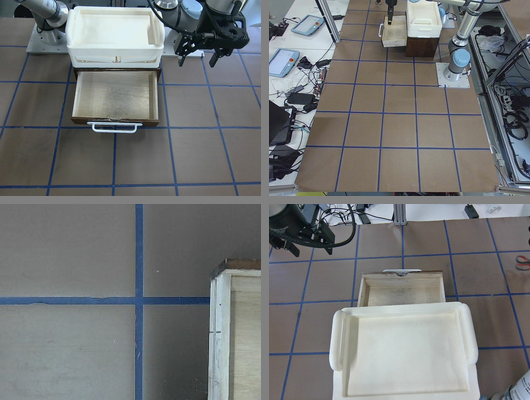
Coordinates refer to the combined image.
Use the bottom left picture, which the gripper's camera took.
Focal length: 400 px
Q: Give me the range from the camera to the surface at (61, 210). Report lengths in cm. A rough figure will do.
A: around 53 cm
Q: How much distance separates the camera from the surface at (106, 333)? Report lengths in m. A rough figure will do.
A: around 0.53 m
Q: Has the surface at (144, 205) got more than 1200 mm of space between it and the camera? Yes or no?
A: no
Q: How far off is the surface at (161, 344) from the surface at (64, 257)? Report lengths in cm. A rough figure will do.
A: around 17 cm
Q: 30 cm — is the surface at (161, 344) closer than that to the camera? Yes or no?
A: no
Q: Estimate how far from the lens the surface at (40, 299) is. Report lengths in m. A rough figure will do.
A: around 0.53 m
